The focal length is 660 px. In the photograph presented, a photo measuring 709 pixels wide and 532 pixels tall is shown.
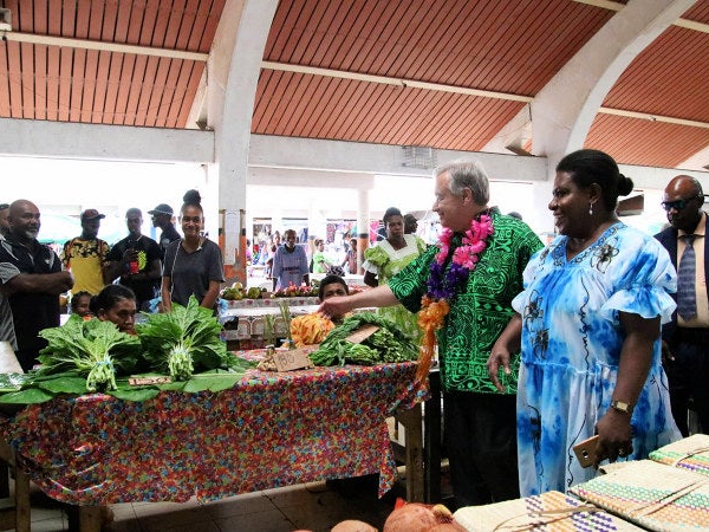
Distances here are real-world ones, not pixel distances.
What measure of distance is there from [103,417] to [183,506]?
1.58 meters

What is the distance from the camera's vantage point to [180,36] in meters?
9.67

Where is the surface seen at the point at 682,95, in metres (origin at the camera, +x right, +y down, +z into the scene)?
(6.79, -3.53, 13.64)

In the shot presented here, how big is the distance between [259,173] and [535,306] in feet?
34.9

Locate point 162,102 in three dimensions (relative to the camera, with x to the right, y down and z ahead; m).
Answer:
(-3.05, -2.60, 10.60)

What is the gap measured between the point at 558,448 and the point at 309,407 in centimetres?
128

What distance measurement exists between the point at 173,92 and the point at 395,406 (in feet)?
27.8

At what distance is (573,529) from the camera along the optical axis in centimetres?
128

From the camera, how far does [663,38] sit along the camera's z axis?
11822mm

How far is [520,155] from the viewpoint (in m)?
13.1

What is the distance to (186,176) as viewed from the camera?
1201cm

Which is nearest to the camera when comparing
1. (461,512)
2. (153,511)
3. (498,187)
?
(461,512)

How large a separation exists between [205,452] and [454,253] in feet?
4.78

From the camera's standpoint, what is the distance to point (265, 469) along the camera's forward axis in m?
3.15

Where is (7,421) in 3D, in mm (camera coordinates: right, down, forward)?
(-1400, 627, 2708)

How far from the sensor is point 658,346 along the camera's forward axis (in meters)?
2.27

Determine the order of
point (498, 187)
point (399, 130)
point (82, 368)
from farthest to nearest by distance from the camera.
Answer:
point (498, 187), point (399, 130), point (82, 368)

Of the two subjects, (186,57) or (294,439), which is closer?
(294,439)

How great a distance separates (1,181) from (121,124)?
155 inches

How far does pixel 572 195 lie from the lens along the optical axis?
2315 mm

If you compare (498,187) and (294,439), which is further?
(498,187)

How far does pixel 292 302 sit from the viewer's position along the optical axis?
7.96 m

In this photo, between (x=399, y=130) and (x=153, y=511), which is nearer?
(x=153, y=511)
